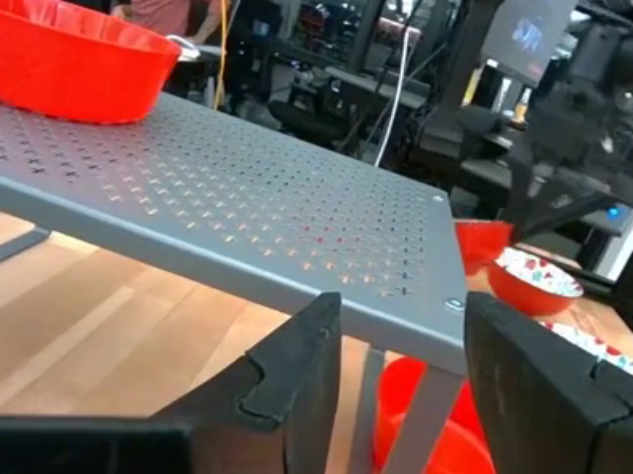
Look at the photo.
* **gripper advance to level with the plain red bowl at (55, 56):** 7 inches
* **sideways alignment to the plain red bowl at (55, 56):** left by 7 inches
